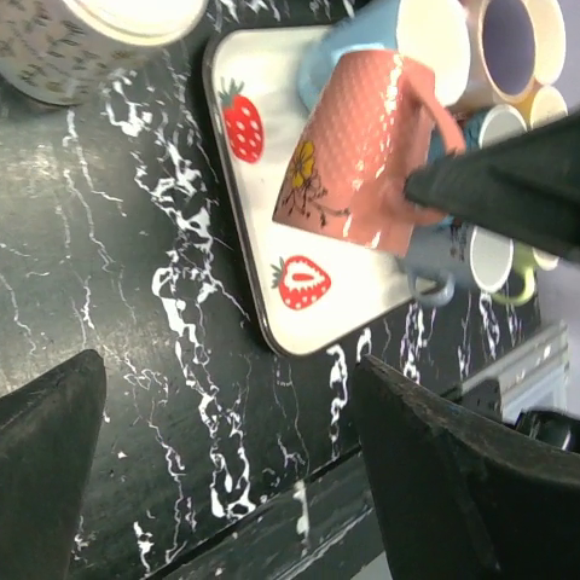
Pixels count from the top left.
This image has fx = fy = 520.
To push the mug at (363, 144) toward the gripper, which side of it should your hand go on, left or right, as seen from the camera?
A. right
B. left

A

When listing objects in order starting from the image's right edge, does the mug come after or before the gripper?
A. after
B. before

B

